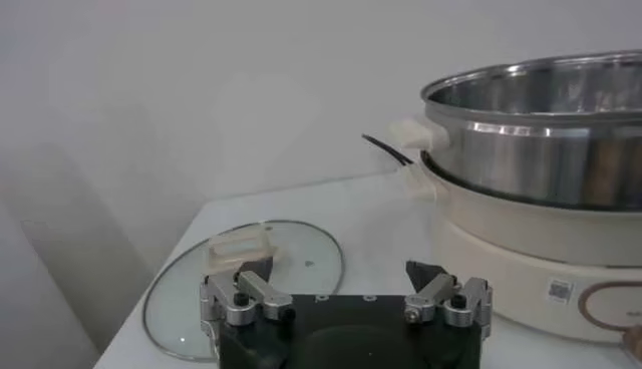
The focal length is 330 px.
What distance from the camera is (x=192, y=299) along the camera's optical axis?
0.450 m

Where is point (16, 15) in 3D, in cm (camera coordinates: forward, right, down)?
(55.8, -52.0, -28.9)

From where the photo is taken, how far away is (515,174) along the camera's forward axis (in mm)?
261

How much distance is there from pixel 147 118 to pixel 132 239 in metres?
0.298

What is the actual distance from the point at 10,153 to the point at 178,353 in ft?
1.976

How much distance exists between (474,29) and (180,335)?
68.0 cm

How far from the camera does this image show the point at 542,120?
0.233 m

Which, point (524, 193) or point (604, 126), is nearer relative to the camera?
point (604, 126)

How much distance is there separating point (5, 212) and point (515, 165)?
867 millimetres

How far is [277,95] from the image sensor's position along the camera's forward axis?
64.1 cm

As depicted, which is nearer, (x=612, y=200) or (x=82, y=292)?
(x=612, y=200)

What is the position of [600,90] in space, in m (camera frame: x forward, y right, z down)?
(0.410, 0.349, -0.119)

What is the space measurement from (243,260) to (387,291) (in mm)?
202

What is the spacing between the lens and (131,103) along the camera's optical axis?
633mm

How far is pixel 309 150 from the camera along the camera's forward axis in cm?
69.5

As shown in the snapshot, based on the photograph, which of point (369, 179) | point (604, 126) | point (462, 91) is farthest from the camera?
point (369, 179)

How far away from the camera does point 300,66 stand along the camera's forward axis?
0.618 m

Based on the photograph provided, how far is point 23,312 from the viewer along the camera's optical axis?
633 millimetres

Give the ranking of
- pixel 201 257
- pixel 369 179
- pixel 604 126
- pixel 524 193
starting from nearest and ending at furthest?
pixel 604 126 < pixel 524 193 < pixel 201 257 < pixel 369 179

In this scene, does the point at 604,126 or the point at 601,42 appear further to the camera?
the point at 601,42

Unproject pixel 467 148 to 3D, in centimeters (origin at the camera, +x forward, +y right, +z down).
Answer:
(28.6, 12.6, -3.2)

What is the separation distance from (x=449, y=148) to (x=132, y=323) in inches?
17.65

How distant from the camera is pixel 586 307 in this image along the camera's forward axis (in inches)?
10.86
